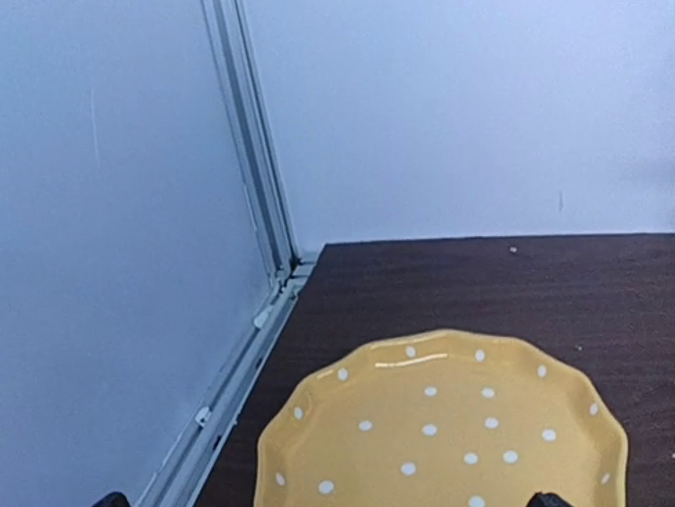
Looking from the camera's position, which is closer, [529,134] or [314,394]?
[314,394]

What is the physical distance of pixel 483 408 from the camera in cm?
25.1

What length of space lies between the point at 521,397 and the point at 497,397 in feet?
0.05

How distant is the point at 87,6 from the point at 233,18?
190mm

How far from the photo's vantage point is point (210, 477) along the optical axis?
0.25 m

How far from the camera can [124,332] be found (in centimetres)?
28.9

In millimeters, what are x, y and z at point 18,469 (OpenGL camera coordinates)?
(-170, -111, -187)

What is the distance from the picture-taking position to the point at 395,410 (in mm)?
261

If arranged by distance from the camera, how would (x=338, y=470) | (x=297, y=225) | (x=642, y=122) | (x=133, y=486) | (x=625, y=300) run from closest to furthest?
(x=338, y=470)
(x=133, y=486)
(x=625, y=300)
(x=642, y=122)
(x=297, y=225)

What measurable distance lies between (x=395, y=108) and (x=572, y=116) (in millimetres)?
176

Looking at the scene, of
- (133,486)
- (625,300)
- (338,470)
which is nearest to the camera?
(338,470)

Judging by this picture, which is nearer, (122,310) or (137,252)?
(122,310)

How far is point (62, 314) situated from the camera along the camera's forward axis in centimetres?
23.7

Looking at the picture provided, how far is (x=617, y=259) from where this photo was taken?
38.8 cm

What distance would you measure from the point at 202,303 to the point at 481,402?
0.24m

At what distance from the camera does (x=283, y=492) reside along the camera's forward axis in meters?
0.21

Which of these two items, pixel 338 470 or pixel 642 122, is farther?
pixel 642 122

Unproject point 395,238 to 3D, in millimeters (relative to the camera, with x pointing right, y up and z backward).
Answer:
(64, 17, -514)

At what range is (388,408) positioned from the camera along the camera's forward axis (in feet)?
0.87

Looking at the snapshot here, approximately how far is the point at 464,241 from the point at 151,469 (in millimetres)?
363

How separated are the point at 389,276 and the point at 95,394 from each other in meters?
0.27

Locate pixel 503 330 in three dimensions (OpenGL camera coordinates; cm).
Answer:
(12.4, -5.6, -32.8)

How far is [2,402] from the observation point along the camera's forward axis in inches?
7.33
